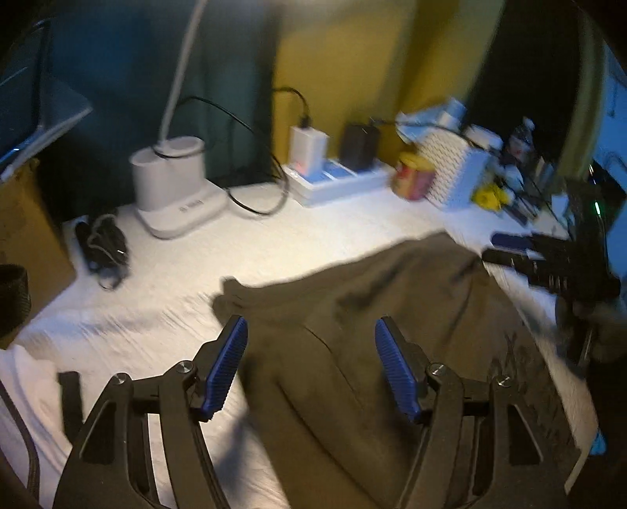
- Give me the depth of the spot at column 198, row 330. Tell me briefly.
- Around 0.154 metres.
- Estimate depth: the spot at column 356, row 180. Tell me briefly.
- Roughly 0.308 metres from the viewpoint.
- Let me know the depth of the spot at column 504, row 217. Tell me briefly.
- Estimated at 0.366 metres.
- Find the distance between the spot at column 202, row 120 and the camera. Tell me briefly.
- Roughly 0.220 metres from the viewpoint.
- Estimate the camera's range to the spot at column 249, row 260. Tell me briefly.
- 0.211 metres or so.
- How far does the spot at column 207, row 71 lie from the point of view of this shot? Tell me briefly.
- It's about 0.175 metres away.
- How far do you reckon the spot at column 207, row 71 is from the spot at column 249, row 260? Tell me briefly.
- They're about 0.208 metres apart.
